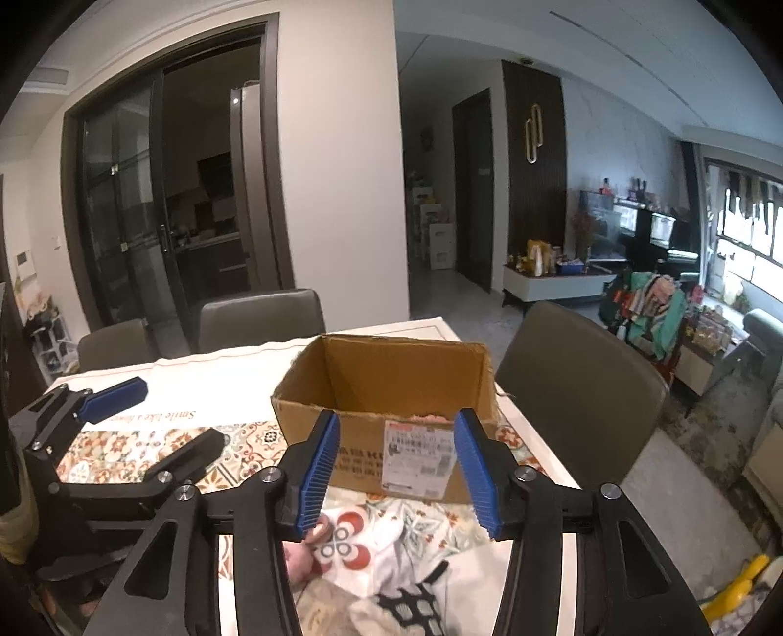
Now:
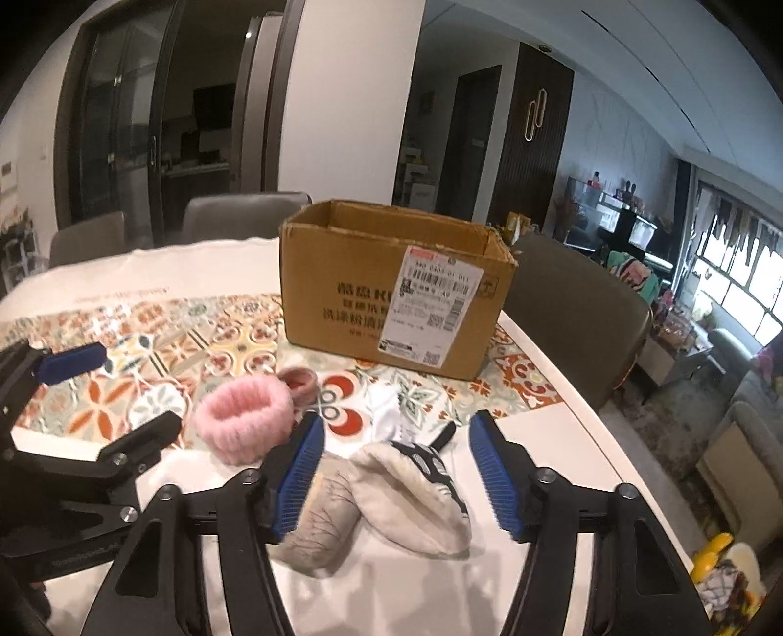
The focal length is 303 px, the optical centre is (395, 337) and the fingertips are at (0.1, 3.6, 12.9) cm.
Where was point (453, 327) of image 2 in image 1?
[445, 473]
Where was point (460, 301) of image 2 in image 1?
[447, 457]
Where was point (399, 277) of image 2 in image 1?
[385, 443]
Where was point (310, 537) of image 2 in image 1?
out of view
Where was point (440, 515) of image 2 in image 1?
out of view
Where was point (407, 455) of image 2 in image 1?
[390, 608]
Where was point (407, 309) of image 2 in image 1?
[400, 463]
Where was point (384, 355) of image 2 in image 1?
[389, 491]
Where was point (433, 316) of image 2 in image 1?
[424, 467]
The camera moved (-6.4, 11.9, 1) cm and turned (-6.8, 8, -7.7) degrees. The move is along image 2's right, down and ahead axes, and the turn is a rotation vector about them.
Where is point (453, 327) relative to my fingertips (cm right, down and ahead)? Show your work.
Same point in image 1: (445, 473)
Lens distortion: too large to triangulate
Depth ≈ 29.8 cm
Right of the camera = (x - centre x) × depth / focal length = (453 - 395) × 29.8 / 303 = 5.7 cm
Down from the camera = (y - centre y) × depth / focal length = (327 - 337) × 29.8 / 303 = -1.0 cm
From the fingertips = (right, down, depth) - fingertips = (5.7, -1.0, 29.8) - (0.1, 3.6, 12.9) = (5.6, -4.6, 16.9) cm
Between the fingers? no
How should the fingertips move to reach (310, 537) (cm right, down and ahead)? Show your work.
Same point in image 1: out of view, so can't triangulate
Depth ≈ 15.6 cm
Right of the camera ≈ -5.4 cm
Down from the camera ≈ 12.8 cm
From the fingertips = (right, down, depth) - fingertips = (-5.4, 12.8, 15.6) - (0.1, 3.6, 12.9) = (-5.5, 9.2, 2.7) cm
Between the fingers? no
